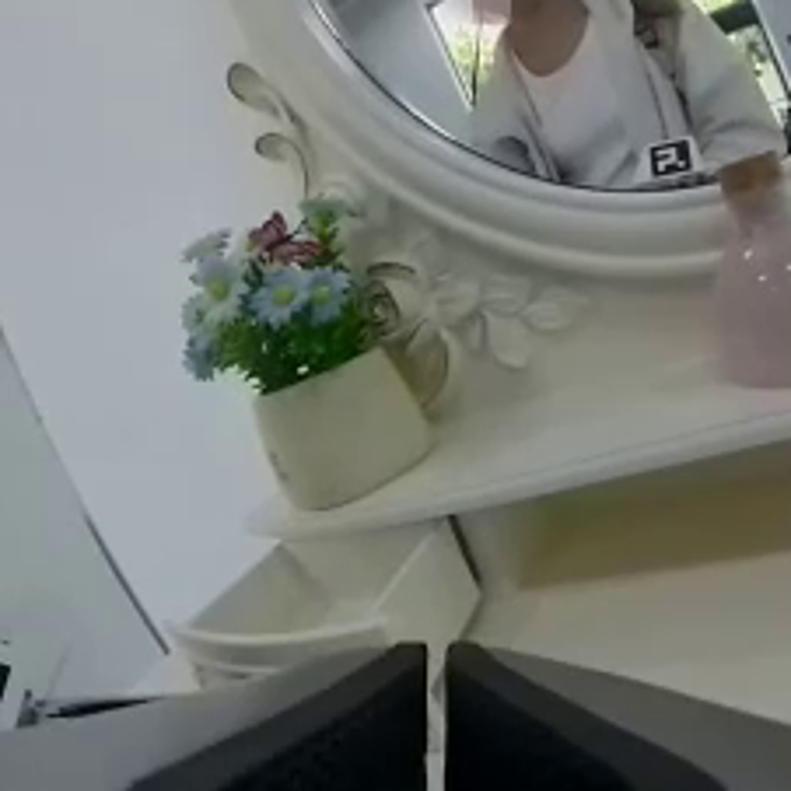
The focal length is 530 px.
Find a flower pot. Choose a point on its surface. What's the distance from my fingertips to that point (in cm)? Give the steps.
Where the fingertips would meet: pixel (412, 642), depth ~ 10.7 cm
Flower pot: pixel (344, 432), depth ~ 30.6 cm
Ahead = object depth - fingertip depth = 30.6 - 10.7 = 19.9 cm
Right of the fingertips ~ -5.2 cm
Down from the fingertips ~ -3.0 cm
Distance = sqrt(ahead**2 + right**2 + down**2) = sqrt(19.9**2 + (-5.2)**2 + (-3.0)**2) = 20.8 cm
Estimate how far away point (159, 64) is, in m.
0.43
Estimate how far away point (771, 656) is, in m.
0.19
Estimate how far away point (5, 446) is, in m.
0.74
